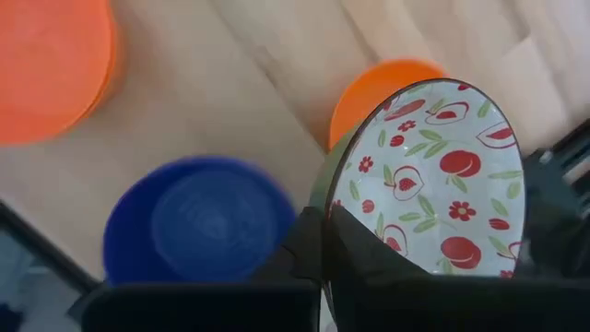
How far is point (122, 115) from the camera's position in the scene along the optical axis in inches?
8.37

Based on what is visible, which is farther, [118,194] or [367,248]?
[118,194]

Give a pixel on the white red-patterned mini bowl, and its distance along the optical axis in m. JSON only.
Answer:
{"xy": [433, 175], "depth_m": 0.151}

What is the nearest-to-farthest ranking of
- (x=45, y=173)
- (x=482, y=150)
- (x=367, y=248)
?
(x=367, y=248) → (x=482, y=150) → (x=45, y=173)

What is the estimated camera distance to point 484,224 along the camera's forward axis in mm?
149

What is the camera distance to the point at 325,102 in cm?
27.8

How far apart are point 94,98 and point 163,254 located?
11.9cm

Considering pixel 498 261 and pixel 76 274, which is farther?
pixel 76 274

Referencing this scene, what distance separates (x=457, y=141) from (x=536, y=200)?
0.609 ft

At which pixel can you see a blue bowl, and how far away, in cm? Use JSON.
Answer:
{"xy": [198, 231], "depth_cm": 22.4}

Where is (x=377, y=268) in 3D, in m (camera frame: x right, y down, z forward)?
(0.018, 0.022, 0.063)

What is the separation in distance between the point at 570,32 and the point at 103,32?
415 mm

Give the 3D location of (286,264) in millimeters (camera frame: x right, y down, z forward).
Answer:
(-2, 21, 64)

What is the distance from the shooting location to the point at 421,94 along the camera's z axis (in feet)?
0.396

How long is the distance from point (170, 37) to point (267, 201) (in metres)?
0.134

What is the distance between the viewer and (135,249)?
7.71 inches

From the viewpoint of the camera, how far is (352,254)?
0.229ft

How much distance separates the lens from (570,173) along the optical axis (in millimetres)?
320

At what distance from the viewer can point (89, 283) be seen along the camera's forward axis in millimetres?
277
